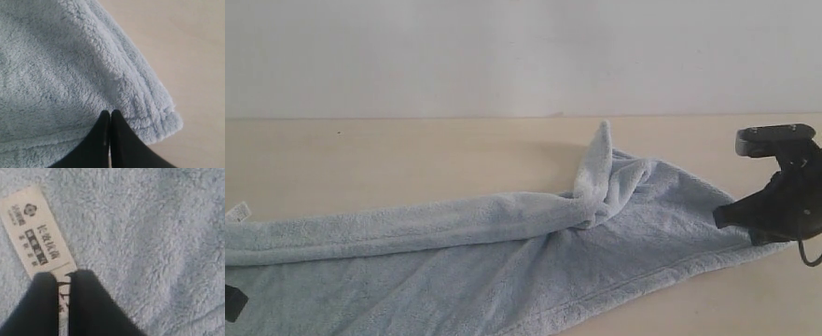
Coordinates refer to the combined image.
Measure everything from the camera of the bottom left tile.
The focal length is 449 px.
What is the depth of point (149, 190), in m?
0.19
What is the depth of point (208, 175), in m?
0.19
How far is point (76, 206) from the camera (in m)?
0.19
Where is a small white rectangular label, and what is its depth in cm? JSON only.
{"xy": [29, 226], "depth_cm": 19.1}
